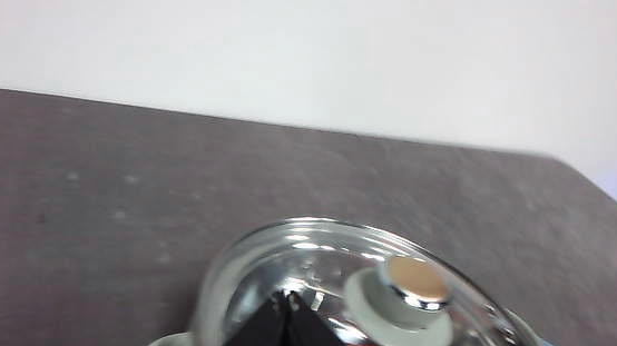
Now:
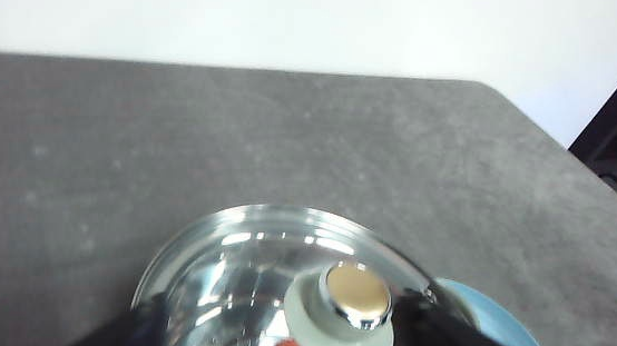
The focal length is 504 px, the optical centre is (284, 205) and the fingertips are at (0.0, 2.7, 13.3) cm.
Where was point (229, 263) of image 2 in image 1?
[293, 272]
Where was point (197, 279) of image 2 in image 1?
[261, 284]
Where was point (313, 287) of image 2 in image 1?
[374, 278]
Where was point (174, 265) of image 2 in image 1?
[239, 262]
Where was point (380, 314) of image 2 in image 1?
[437, 300]
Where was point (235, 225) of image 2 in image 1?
[299, 233]
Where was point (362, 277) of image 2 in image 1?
[421, 268]
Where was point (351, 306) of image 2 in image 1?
[410, 290]
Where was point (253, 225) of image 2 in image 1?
[317, 236]
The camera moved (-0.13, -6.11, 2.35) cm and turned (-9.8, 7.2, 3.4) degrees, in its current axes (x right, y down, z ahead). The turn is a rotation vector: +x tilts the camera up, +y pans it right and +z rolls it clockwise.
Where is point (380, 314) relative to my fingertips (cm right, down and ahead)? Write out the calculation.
In image 1: (437, 300)
Lens distortion: small
Corrected for the turn = (437, 300) rotated by (9.8, -7.2, -3.4) degrees = (371, 204)
Parallax in y = 204 - 314 = -110 px
Pixels from centre = 204 - 205 = -1 px
Depth = (focal length * move down - pixels from centre * move ahead) / parallax = (504 * (-6.11) - (-1) * 2.35) / (-110) = (-3079.44 - (-2.35)) / (-110) = -3077.09 / (-110) = 28.0 cm
Right of the camera = (x - centre x) * depth / focal length = (380 - 284) * 28.0 / 504 = 5.3 cm
Down from the camera = (y - centre y) * depth / focal length = (314 - 205) * 28.0 / 504 = 6.1 cm
From the fingertips = (right, down, depth) - fingertips = (5.3, 6.1, 28.0) - (0.0, 2.7, 13.3) = (5.3, 3.4, 14.7) cm
Between the fingers? no
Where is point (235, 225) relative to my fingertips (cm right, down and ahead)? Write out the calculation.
In image 1: (299, 233)
Lens distortion: small
Corrected for the turn = (299, 233) rotated by (9.8, -7.2, -3.4) degrees = (234, 147)
Parallax in y = 147 - 225 = -78 px
Pixels from centre = 147 - 205 = -58 px
Depth = (focal length * move down - pixels from centre * move ahead) / parallax = (504 * (-6.11) - (-58) * 2.35) / (-78) = (-3079.44 - (-136.3)) / (-78) = -2943.14 / (-78) = 37.7 cm
Right of the camera = (x - centre x) * depth / focal length = (235 - 284) * 37.7 / 504 = -3.7 cm
Down from the camera = (y - centre y) * depth / focal length = (225 - 205) * 37.7 / 504 = 1.5 cm
From the fingertips = (right, down, depth) - fingertips = (-3.7, 1.5, 37.7) - (0.0, 2.7, 13.3) = (-3.7, -1.2, 24.4) cm
Between the fingers? no
